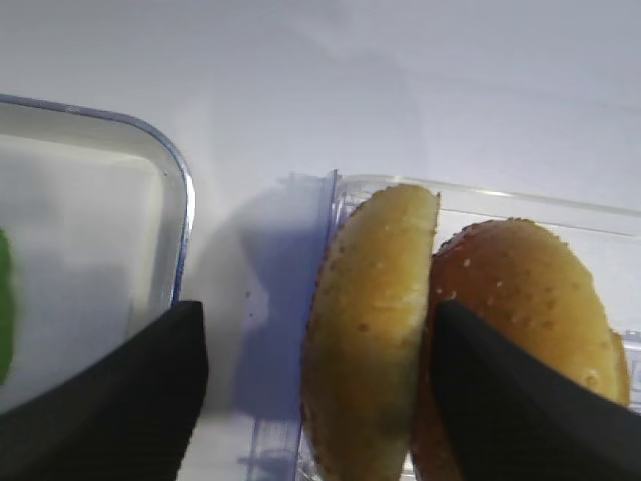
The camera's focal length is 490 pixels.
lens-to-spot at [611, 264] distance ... 0.221 metres
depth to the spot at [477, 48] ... 0.217 metres
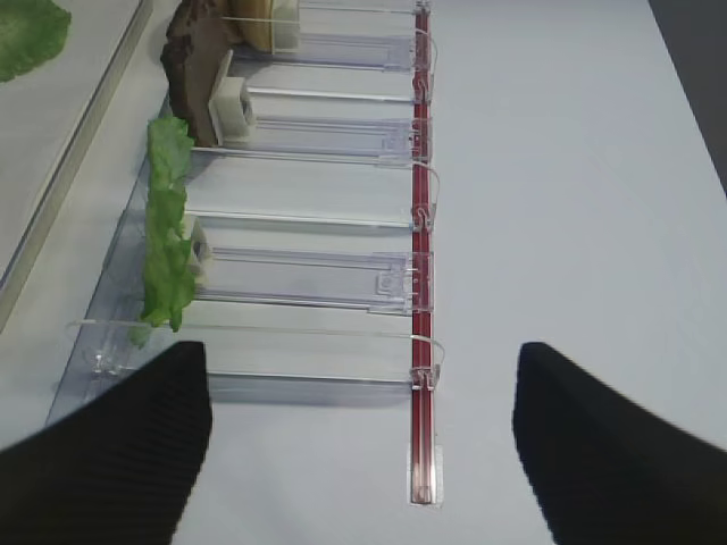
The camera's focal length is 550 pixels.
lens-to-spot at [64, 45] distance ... 0.440 metres
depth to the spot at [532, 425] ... 0.111 metres
